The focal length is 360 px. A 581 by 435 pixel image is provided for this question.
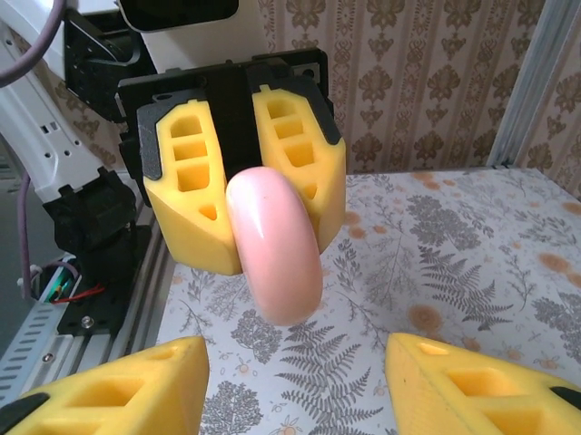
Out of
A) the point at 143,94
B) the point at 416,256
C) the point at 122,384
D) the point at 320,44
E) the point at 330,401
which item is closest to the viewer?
the point at 122,384

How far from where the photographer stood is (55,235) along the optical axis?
405mm

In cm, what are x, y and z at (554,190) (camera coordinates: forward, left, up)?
(67.1, -50.0, 5.1)

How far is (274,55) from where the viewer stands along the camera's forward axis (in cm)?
16.4

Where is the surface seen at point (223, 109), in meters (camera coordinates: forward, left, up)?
(0.159, 0.031, 0.049)

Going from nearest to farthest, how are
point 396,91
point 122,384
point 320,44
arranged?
point 122,384 → point 320,44 → point 396,91

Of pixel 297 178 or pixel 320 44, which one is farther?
pixel 320 44

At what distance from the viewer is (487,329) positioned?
0.418 meters

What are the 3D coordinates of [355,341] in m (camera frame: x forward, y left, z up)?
(0.407, -0.072, -0.143)

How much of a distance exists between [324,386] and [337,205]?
1.004ft

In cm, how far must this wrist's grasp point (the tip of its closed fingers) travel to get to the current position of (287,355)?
32.1

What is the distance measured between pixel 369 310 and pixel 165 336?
0.246 metres

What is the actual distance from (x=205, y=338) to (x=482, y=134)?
28.65 inches

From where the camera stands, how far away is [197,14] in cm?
15.0

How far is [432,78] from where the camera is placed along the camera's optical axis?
0.704 m

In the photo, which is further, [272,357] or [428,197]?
[428,197]

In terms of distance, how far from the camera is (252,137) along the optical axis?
168 mm

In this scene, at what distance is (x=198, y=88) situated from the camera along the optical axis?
0.151 metres

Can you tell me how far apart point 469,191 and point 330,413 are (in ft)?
1.651

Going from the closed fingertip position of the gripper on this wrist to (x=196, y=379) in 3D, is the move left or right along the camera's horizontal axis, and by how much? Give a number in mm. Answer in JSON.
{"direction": "left", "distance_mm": 24}

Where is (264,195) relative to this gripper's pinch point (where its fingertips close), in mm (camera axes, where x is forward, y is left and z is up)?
(2, 9, 41)

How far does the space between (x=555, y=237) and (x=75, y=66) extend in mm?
664

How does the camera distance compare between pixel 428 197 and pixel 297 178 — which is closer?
pixel 297 178

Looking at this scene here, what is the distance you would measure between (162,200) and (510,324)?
1.506 feet

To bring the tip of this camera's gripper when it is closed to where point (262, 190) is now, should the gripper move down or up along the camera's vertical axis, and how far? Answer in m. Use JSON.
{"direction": "up", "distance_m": 0.043}

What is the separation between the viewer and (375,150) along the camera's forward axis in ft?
2.579

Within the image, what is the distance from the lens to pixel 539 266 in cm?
50.4
